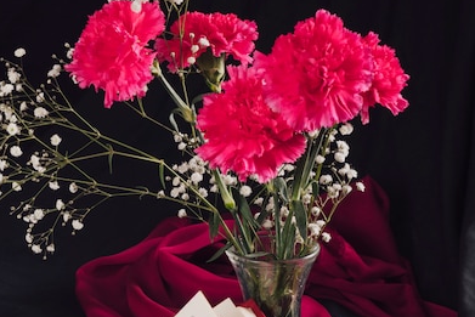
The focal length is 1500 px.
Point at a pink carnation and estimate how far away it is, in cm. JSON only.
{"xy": [317, 73], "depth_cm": 98.1}
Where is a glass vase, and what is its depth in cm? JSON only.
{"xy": [278, 295], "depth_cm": 114.0}
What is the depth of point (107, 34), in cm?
102.9
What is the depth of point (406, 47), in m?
1.636
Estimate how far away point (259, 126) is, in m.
0.998
